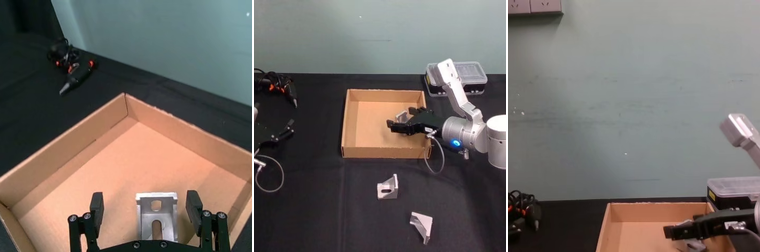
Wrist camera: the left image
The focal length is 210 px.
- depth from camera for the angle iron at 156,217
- 19 cm.
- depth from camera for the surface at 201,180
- 23 cm.
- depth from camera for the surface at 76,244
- 12 cm.
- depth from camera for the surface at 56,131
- 32 cm.
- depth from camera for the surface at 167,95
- 35 cm.
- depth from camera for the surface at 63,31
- 91 cm.
